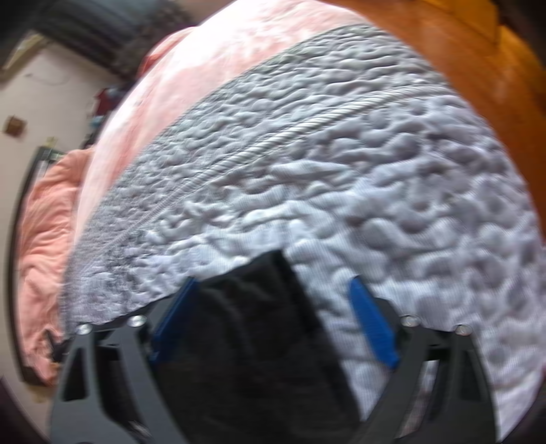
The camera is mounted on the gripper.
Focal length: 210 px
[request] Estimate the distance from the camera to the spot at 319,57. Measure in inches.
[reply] The spot at 319,57 is at a depth of 5.7 inches.
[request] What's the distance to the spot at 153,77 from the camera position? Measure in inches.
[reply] The distance from the camera to the spot at 153,77 is 20.4 inches.
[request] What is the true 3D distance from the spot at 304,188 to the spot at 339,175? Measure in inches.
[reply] distance from the spot at 304,188 to the spot at 339,175 is roughly 0.9 inches
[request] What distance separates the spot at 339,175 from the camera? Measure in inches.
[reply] The distance from the camera to the spot at 339,175 is 4.5 inches.
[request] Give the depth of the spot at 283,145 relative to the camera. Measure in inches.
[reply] The distance between the lens and the spot at 283,145 is 5.4 inches.
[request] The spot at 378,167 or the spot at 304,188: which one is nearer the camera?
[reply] Looking at the spot at 378,167 and the spot at 304,188, what sits nearer the lens is the spot at 378,167.
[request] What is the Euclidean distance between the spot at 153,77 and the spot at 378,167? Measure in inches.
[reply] The estimated distance from the spot at 378,167 to the spot at 153,77 is 31.7 inches.
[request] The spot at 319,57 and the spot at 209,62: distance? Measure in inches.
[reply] The straight-line distance between the spot at 319,57 and the spot at 209,62 is 9.1 inches.
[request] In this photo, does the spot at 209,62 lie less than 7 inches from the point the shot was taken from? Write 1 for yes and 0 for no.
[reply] 0
